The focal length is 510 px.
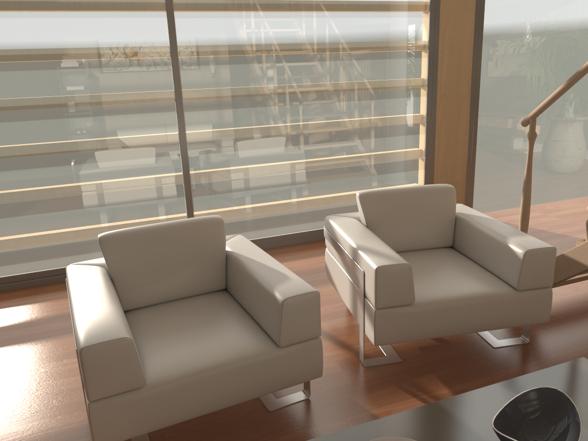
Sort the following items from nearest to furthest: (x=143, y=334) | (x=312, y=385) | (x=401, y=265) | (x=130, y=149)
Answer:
(x=143, y=334), (x=401, y=265), (x=312, y=385), (x=130, y=149)

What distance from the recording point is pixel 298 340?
1989 millimetres

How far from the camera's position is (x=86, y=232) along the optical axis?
3.70 meters

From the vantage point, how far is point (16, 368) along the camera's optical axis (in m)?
2.60

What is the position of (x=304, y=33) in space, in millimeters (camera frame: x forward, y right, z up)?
(3885, 81, 1430)

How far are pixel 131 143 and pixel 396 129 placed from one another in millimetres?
2182

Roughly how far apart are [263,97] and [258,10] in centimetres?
62

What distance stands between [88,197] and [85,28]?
1.14 m

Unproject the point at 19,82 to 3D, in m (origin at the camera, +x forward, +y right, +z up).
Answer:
(3.32, -1.79, 0.90)

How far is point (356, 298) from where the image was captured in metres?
2.50

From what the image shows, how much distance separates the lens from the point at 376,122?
429 cm

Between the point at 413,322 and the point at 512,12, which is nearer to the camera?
the point at 413,322

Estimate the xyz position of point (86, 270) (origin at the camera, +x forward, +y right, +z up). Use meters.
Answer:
(2.29, -0.93, -0.22)

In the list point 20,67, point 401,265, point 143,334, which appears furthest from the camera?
point 20,67

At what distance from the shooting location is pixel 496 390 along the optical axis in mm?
1777

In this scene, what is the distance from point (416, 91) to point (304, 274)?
1.91 metres

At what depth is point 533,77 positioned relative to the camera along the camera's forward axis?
4785 mm

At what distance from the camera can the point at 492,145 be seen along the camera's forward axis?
481 cm

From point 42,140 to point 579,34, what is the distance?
4800 mm

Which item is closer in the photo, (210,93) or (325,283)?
(325,283)

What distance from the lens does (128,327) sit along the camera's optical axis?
5.87ft

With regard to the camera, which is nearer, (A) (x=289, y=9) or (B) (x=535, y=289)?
(B) (x=535, y=289)

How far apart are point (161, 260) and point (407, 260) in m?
1.29
